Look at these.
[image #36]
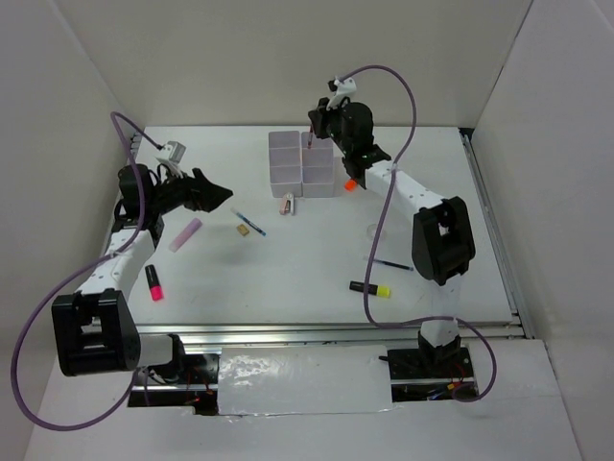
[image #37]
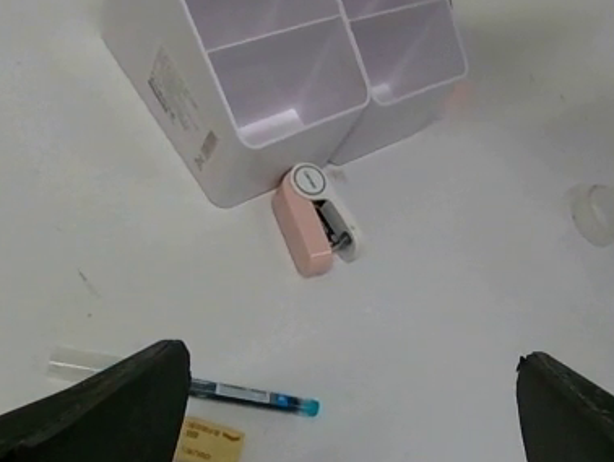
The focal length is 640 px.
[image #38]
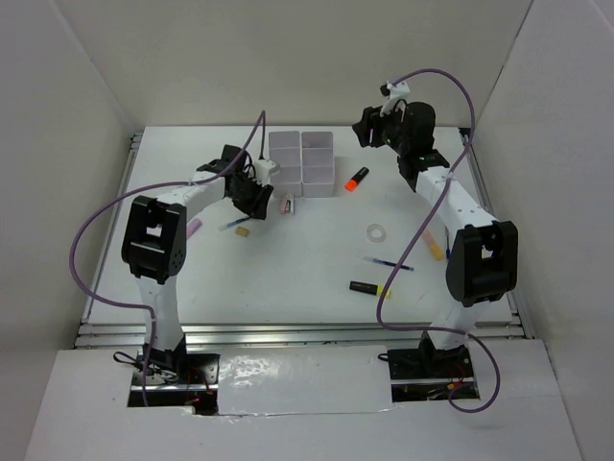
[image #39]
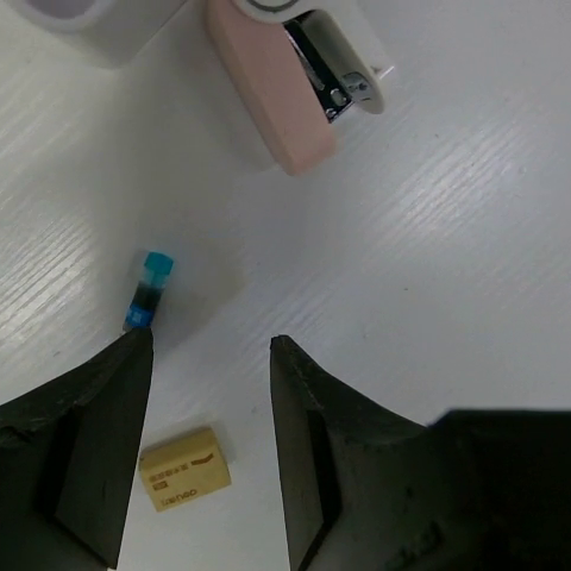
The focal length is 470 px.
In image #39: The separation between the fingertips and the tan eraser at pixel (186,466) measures 0.06 m.
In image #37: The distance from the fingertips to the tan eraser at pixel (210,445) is 0.20 m.
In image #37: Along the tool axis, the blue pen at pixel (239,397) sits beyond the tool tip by 0.09 m.
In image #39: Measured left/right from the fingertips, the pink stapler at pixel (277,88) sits 0.02 m right.
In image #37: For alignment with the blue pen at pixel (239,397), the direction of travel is left.
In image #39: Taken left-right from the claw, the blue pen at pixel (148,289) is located 0.02 m left.
